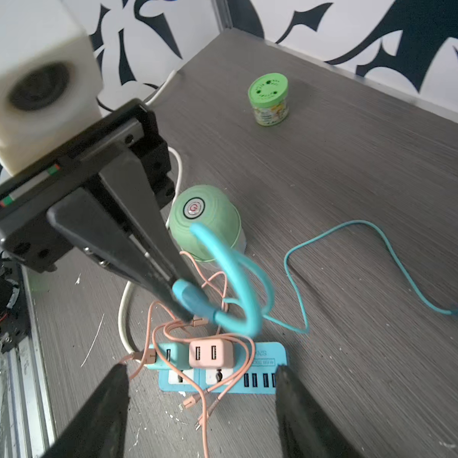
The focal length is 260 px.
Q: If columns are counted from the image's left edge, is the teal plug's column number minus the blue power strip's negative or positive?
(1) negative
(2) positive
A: (1)
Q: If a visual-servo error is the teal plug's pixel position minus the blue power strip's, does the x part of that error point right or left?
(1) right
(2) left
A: (2)
